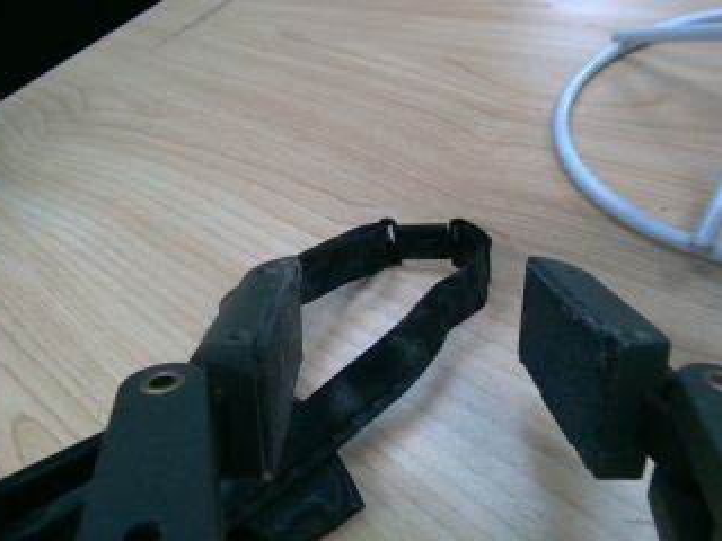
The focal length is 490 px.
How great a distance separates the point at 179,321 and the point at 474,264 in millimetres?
106

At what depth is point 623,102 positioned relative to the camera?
0.181 meters

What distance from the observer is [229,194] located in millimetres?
206

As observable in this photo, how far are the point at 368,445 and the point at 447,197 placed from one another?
90 mm

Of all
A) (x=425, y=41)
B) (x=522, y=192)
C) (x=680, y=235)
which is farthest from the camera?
(x=425, y=41)

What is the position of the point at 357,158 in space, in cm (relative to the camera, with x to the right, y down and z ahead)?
(-0.1, -4.5, 19.9)

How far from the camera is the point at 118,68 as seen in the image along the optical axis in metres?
0.325

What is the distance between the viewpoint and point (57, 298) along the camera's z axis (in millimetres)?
192

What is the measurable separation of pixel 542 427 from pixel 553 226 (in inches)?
2.56

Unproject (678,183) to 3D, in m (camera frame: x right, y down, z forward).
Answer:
(0.100, -0.027, 0.151)

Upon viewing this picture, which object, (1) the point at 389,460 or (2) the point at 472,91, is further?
(2) the point at 472,91

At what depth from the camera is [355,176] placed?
193 millimetres

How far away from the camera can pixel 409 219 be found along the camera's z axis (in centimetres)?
17.0

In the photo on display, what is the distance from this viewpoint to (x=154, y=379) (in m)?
0.069

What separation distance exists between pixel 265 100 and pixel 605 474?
22.8cm

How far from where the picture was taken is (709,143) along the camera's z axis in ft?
0.518

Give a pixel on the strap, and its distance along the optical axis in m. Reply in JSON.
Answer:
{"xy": [393, 348], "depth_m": 0.120}

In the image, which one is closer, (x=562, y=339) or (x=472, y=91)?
(x=562, y=339)
